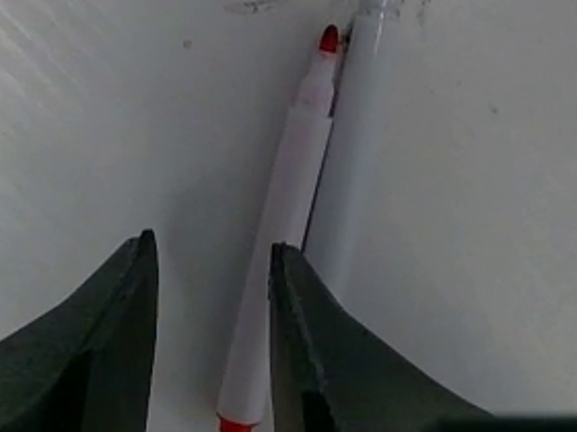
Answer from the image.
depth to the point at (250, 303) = 0.169 m
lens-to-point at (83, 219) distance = 0.160 m
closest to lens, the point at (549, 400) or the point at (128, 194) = the point at (128, 194)
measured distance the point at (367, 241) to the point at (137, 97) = 0.057 m
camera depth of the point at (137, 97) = 0.155 m
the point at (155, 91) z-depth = 0.155 m
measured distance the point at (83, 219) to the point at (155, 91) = 0.030 m
